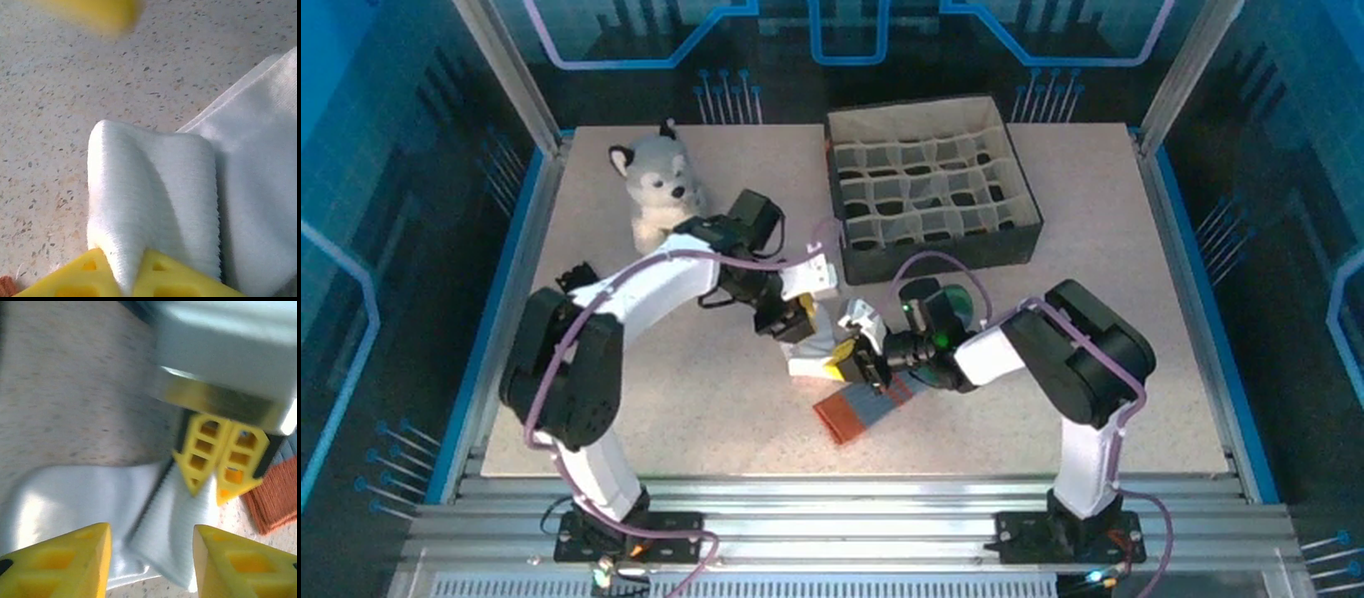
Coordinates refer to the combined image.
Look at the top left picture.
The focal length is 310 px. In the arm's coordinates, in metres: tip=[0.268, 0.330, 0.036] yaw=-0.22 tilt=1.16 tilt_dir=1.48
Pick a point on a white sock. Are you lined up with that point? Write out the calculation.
White sock: at (295, 167)
Where the gripper would land, going straight down: (128, 269)
Offset right in the image ≈ 0.062 m
Offset up in the image ≈ 0.038 m
Image right, in the arm's axes = (cos(yaw), sin(yaw)) = (cos(-0.22), sin(-0.22)) = (0.976, -0.218)
Image up, in the arm's axes = (-sin(yaw), cos(yaw)) = (0.218, 0.976)
Move = offset right × image right + offset up × image up = 0.062 × (0.976, -0.218) + 0.038 × (0.218, 0.976) = (0.069, 0.024) m
Goal = tip + move = (0.268, 0.330) + (0.069, 0.024) = (0.337, 0.354) m
Length of the move = √(0.069² + 0.024²) = 0.073 m
Lined up (within 0.02 m)? 0.073 ≥ 0.02, so no
